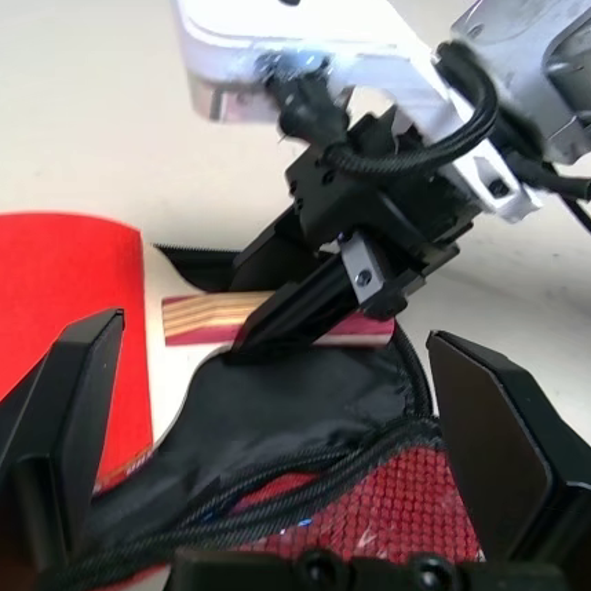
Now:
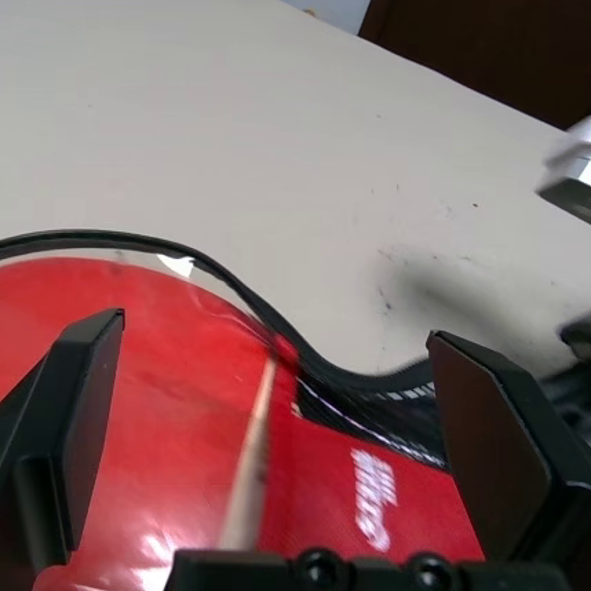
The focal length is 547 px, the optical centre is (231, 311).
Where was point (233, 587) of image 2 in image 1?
on the gripper
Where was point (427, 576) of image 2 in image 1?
on the gripper
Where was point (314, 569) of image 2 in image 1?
on the gripper
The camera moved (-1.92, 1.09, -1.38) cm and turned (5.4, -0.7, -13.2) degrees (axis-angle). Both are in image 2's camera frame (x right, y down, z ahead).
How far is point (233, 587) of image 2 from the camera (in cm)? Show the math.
Same point in image 1: it moves with the camera, so can't triangulate
Estimated depth: about 5.9 cm
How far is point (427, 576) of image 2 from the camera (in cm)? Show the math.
Same point in image 1: it moves with the camera, so can't triangulate
Estimated depth: about 6.2 cm
